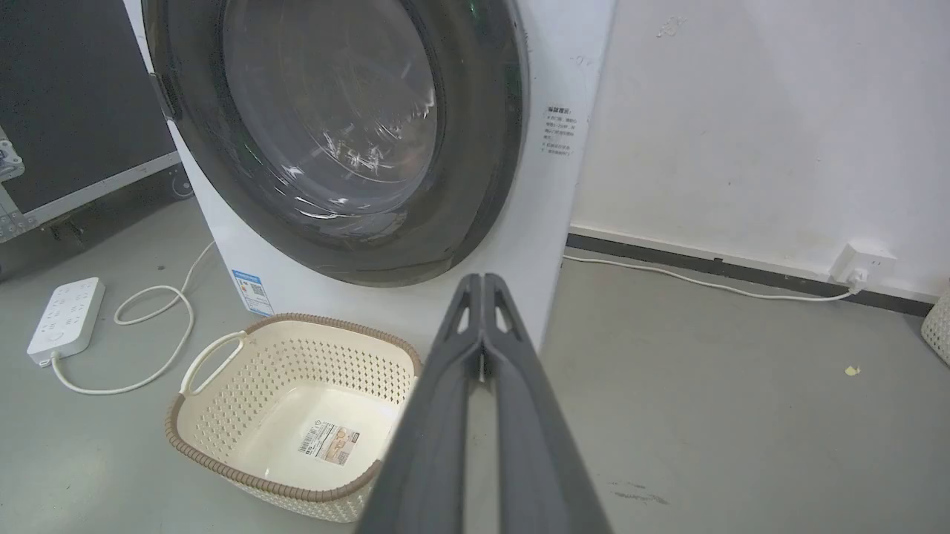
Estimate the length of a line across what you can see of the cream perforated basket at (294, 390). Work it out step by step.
Actual span ≈ 25.7 cm
Opposite edges: (252, 493), (325, 318)
Span in the image = √((325 - 252)² + (493 - 318)²) = 190 px
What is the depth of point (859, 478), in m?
0.549
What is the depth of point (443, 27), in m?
0.317
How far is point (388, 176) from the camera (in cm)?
51.2
